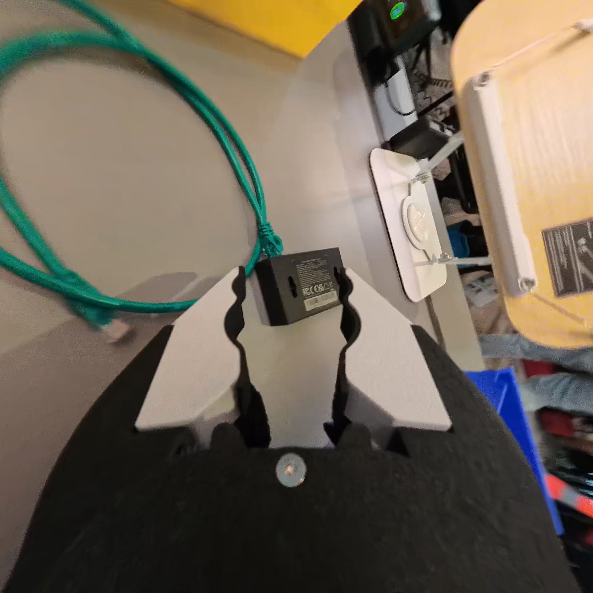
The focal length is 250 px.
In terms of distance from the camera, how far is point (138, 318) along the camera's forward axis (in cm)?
14.9

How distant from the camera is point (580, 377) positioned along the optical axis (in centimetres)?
122.9

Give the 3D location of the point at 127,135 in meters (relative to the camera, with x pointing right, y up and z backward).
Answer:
(-0.106, 0.101, -0.158)

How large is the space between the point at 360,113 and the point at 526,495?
0.419m

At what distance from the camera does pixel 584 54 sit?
21.8cm

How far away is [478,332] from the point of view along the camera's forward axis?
100.29 inches

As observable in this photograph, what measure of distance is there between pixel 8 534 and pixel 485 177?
0.397 m

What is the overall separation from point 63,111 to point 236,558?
0.211m

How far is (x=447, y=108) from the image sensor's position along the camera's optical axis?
261.4cm

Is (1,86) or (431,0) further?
(431,0)

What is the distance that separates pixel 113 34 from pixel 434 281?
45.1 cm

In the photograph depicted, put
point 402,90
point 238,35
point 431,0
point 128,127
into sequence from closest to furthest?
point 128,127
point 238,35
point 431,0
point 402,90

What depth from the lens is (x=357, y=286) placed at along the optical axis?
0.374ft

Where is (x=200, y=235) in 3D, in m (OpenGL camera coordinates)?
(-0.069, 0.043, -0.181)

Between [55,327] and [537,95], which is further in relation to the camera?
[537,95]

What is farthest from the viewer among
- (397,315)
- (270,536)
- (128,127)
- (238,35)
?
(238,35)

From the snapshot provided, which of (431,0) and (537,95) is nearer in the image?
(537,95)

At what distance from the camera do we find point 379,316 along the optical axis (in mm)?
96

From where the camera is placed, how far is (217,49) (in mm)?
209

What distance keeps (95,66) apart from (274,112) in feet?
0.467

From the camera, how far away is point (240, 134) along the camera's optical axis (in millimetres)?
213

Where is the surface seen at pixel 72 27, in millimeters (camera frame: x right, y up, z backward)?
(-131, 157, -146)

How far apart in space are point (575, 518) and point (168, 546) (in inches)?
122.42
